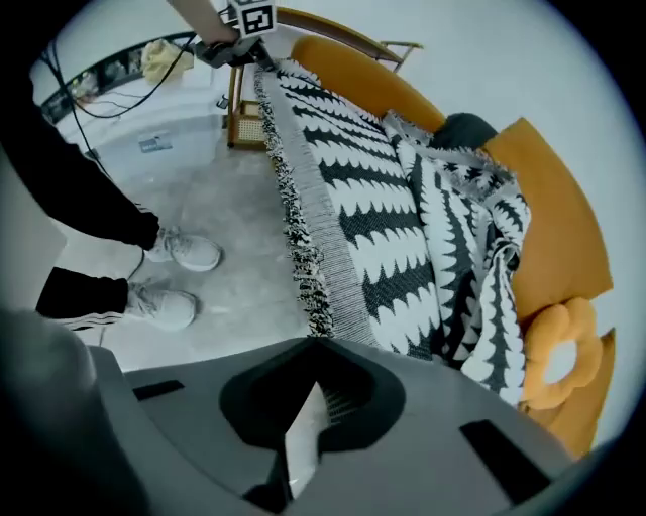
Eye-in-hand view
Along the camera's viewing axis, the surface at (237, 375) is 5.1 cm out.
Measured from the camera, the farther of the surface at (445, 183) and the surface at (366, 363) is the surface at (445, 183).
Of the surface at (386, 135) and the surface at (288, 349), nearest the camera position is the surface at (288, 349).
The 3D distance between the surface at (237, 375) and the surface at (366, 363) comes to 6.1 cm.
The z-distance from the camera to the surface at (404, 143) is 24.9 cm.
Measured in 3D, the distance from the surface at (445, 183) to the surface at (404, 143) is 13.6 cm.
